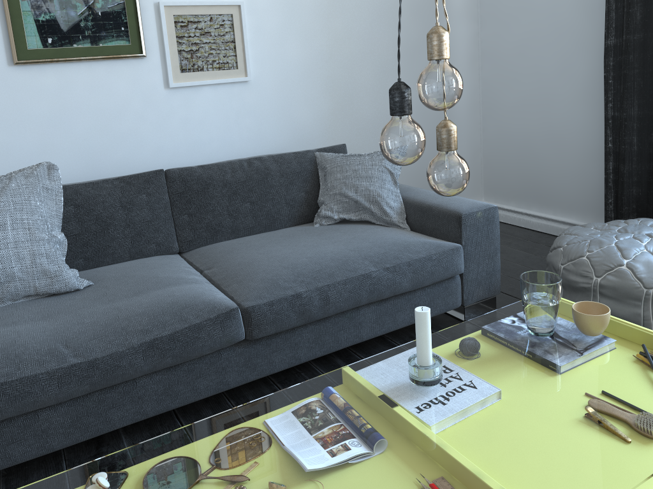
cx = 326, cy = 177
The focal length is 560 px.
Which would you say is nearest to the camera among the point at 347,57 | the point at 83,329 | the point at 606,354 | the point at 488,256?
the point at 83,329

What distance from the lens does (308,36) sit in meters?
3.11

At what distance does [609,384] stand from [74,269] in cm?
1007

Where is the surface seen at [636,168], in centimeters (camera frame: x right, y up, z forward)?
(153, 5, 278)

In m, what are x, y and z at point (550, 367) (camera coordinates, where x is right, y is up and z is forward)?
(4.14, -3.50, 10.37)

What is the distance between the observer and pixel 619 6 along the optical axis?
275 cm

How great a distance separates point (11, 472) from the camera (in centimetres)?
165

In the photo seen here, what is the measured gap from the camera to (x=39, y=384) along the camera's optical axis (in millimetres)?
1526

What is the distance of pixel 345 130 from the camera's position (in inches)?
130

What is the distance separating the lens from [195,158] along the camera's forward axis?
9.44 feet

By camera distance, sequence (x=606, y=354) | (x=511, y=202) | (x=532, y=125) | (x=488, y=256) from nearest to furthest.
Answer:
(x=488, y=256) → (x=532, y=125) → (x=511, y=202) → (x=606, y=354)

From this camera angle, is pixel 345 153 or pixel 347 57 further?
pixel 347 57

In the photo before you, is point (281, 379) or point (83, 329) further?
point (281, 379)

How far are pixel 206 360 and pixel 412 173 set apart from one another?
212 centimetres

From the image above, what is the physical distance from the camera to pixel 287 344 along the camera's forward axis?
6.35ft

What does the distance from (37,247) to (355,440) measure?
10145 mm

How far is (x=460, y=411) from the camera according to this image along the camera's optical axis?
34.7 feet

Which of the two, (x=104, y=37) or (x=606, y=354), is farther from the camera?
(x=606, y=354)

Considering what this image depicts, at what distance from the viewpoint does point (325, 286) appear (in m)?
1.97

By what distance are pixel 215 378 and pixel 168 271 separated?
501 millimetres

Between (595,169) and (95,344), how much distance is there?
2.70 meters

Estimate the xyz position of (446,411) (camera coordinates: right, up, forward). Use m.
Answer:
(2.28, -4.44, 10.66)

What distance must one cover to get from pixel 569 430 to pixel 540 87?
8479 mm
